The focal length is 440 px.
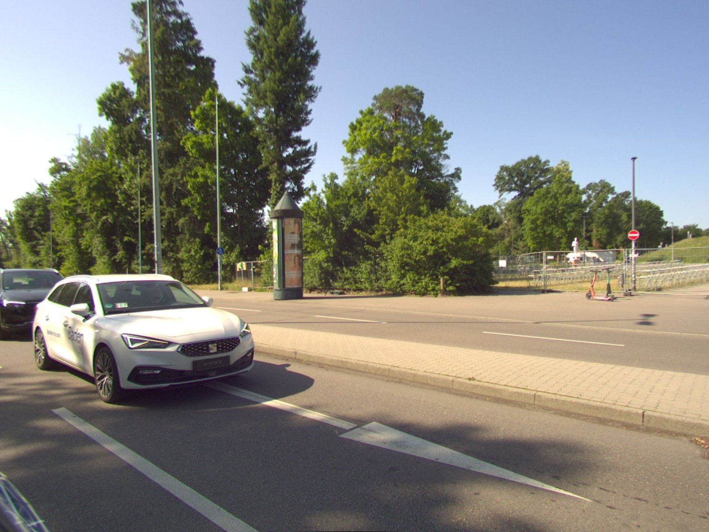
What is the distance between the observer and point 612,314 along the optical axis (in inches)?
561

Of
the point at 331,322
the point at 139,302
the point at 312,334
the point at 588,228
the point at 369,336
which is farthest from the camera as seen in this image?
the point at 588,228

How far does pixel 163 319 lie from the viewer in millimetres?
5278

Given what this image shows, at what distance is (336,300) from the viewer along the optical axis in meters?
21.7

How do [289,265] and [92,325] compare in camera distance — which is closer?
[92,325]

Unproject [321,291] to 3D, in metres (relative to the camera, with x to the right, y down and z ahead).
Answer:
(-2.01, 1.45, 26.42)

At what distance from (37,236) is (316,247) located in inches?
2887

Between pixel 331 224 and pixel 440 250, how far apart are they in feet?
23.4

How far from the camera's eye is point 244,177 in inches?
1508

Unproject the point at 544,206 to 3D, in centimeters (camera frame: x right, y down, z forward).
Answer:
(3045, -917, 7097)

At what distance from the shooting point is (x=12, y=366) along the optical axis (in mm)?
6987

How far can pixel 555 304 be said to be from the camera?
1698 centimetres

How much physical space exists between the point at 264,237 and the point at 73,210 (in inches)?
1035

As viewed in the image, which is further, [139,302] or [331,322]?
[331,322]

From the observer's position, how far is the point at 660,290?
21.1 meters

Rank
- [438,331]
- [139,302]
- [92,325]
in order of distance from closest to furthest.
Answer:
[92,325], [139,302], [438,331]

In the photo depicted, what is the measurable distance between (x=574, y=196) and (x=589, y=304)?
60754 mm

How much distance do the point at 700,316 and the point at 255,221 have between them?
107 feet

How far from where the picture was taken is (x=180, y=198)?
4023cm

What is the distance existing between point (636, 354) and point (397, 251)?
15.7m

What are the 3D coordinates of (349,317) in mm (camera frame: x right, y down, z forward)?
(-170, 1666, 14671)

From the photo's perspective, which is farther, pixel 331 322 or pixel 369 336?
pixel 331 322

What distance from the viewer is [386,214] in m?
23.5
